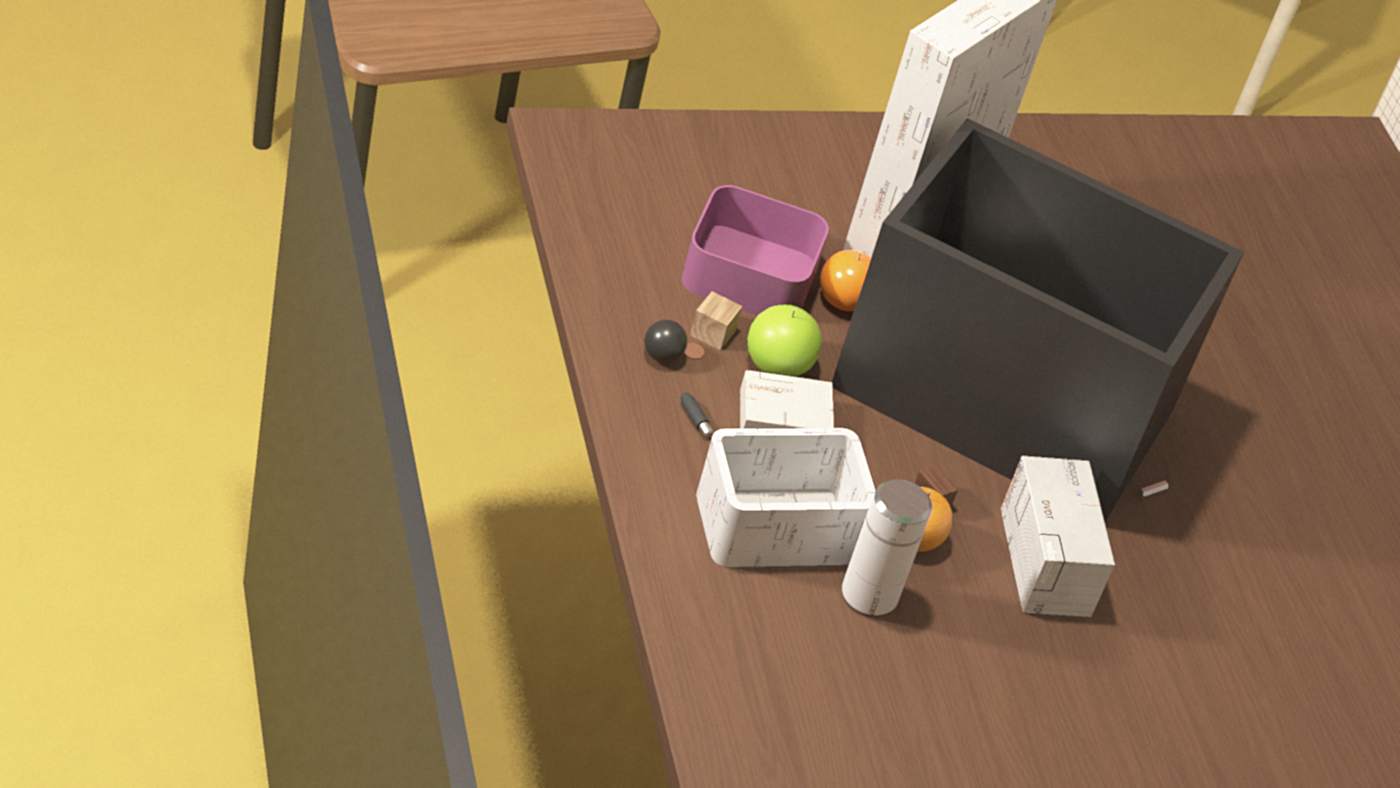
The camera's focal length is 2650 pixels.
farther object (the point at [31, 633] | the block at [716, 320])	point at [31, 633]
straight-line distance the box at [1056, 537] to the can at [886, 547] (meters)	0.18
the ball at [666, 341] / the block at [716, 320] distance (meters)	0.07
